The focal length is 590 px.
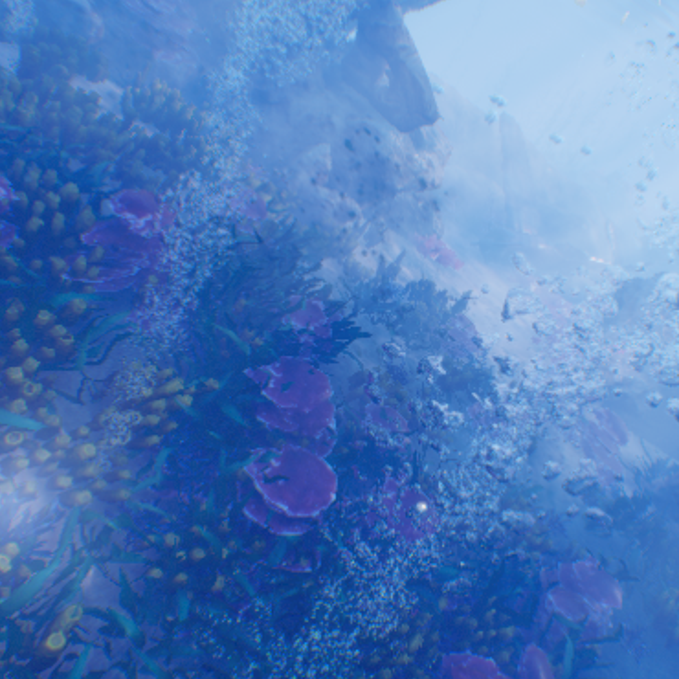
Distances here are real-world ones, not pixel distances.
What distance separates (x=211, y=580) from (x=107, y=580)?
0.99 metres

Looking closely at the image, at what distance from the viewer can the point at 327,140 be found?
1480 cm

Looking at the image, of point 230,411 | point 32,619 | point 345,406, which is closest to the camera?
point 32,619

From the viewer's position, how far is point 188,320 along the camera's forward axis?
745 centimetres

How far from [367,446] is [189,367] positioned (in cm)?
318

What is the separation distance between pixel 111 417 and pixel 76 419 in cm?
46

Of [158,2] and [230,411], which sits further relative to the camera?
[158,2]

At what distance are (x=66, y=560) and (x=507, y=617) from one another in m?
5.67

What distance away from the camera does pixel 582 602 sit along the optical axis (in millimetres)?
8795

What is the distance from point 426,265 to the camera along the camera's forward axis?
1802 cm

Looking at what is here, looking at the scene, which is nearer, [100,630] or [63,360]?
[100,630]

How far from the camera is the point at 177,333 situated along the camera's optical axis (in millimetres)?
7586

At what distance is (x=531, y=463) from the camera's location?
11846mm

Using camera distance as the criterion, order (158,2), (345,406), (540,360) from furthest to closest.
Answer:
1. (540,360)
2. (158,2)
3. (345,406)

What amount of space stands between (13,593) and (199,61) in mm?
12701

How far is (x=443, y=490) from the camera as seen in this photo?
334 inches

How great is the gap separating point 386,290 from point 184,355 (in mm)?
7532

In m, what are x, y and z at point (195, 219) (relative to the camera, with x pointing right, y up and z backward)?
(-2.15, 1.84, -9.46)

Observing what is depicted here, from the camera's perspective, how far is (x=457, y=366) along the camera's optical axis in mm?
12426

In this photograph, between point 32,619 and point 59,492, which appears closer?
point 32,619

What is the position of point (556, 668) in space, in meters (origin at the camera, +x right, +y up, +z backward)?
(3.08, -4.66, -7.89)

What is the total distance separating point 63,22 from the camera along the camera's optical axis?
12.4 m

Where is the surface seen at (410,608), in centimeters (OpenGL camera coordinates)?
(92, -341, -733)
